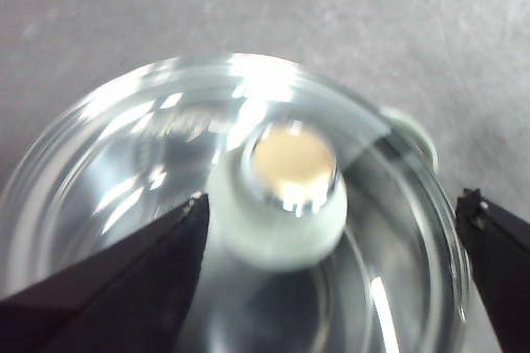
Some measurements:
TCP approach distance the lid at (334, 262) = 0.18 m
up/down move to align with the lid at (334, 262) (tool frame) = 0.16 m down
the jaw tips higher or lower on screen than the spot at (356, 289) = higher
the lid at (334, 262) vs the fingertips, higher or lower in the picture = lower
